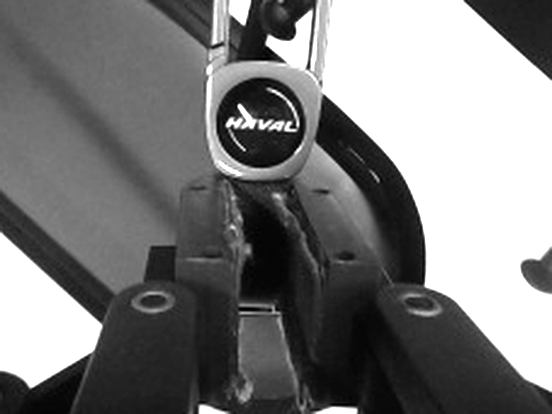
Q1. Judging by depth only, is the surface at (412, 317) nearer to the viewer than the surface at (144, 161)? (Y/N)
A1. Y

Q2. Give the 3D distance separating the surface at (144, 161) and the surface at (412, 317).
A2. 0.227 m

